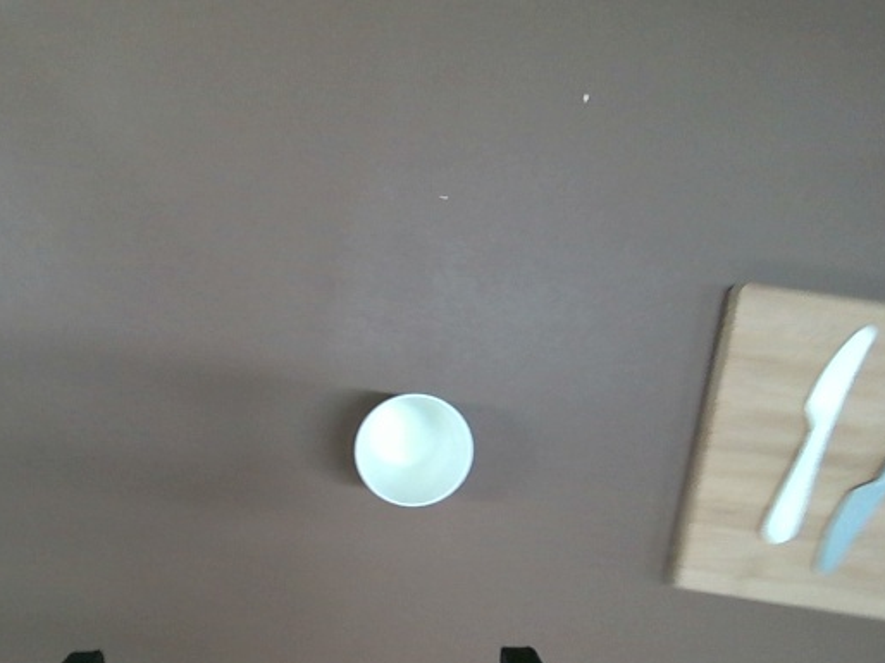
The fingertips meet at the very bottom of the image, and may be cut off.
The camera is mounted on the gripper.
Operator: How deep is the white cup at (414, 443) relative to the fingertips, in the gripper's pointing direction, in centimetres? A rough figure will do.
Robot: approx. 35 cm
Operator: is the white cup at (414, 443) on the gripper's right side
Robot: yep
